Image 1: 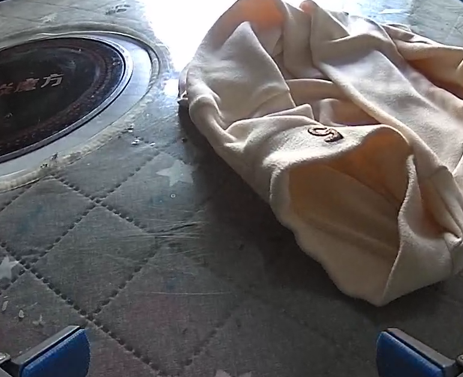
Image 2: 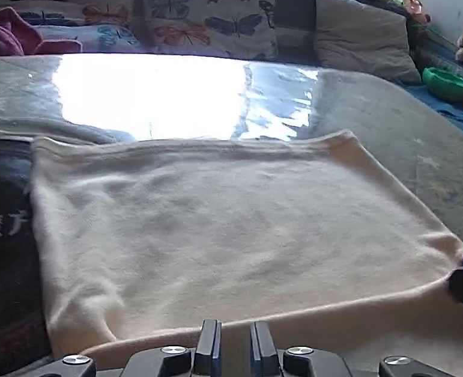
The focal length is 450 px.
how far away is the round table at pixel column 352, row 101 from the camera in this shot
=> 57.2 centimetres.
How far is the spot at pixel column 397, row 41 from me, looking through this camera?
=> About 219.5 centimetres.
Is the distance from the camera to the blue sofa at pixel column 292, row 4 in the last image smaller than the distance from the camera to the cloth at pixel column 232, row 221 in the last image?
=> No.
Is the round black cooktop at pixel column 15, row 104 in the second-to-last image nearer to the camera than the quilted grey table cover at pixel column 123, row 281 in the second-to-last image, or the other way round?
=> Going with the quilted grey table cover.
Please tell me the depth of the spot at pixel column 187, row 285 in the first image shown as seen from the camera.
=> I'd say 21.1 centimetres.
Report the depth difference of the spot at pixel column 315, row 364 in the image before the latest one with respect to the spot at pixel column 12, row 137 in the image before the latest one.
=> Something like -13.3 centimetres.
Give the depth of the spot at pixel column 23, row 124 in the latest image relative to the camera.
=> The spot at pixel column 23, row 124 in the latest image sits about 35.2 centimetres away.
